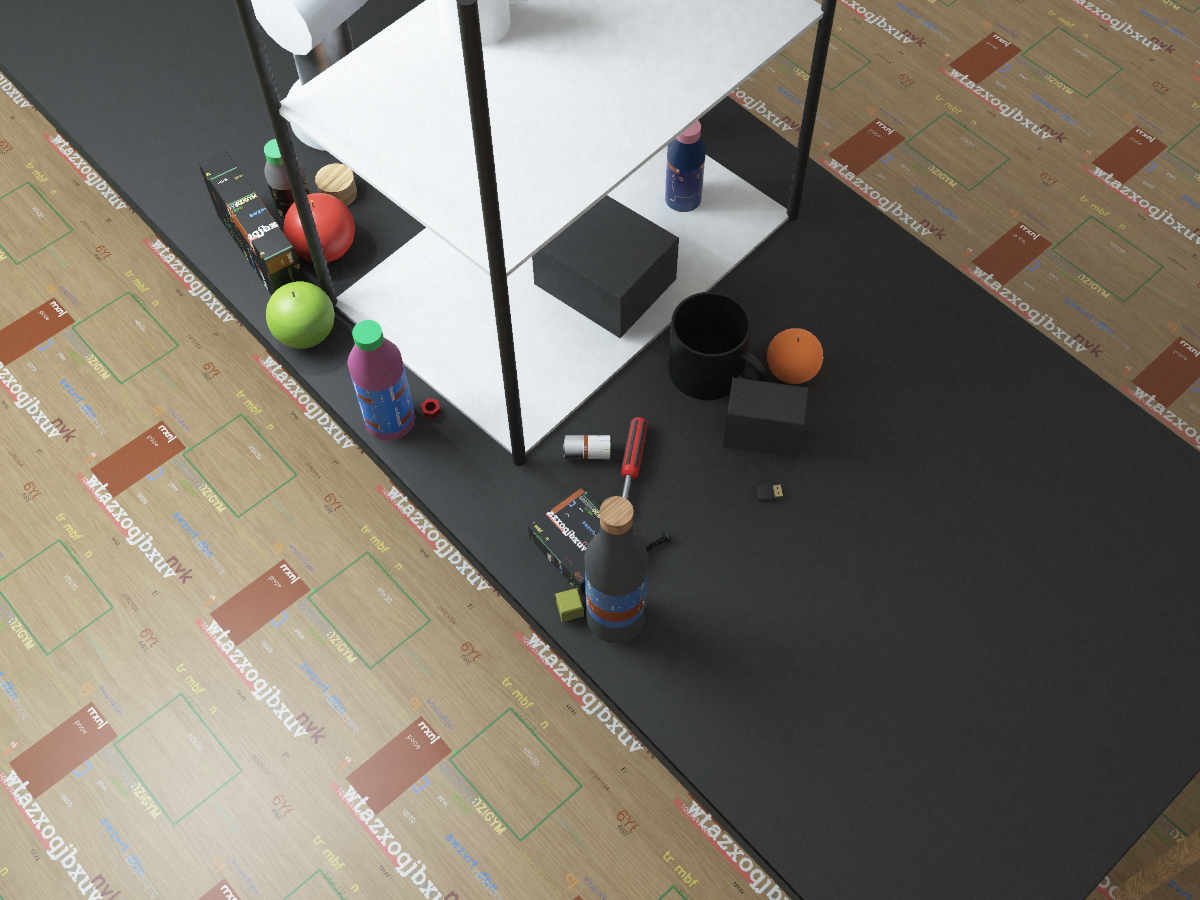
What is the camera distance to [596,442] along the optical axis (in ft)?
4.855

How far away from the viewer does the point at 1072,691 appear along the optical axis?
4.455 feet

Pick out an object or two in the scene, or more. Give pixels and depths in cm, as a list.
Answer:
- block (569,605): 138.4 cm
- bottle (380,383): 141.6 cm

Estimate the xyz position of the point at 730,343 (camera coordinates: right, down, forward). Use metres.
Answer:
(0.151, -0.123, 1.567)

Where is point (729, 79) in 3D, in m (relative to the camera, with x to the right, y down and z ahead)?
(0.128, -0.367, 1.345)

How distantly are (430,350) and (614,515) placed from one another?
45.5 cm

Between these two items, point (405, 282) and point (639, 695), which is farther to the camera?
point (405, 282)

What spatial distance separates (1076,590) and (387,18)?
1.166 meters

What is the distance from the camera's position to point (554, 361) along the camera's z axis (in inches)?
61.36

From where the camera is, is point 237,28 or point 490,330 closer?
point 490,330

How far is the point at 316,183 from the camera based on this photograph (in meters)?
1.668

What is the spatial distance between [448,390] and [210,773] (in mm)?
847

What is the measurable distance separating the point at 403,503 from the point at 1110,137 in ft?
5.123

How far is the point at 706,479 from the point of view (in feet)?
4.872

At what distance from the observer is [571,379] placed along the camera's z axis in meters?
1.546

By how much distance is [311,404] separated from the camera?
236.6cm

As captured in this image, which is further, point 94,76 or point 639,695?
point 94,76

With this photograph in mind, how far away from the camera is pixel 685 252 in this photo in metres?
1.638
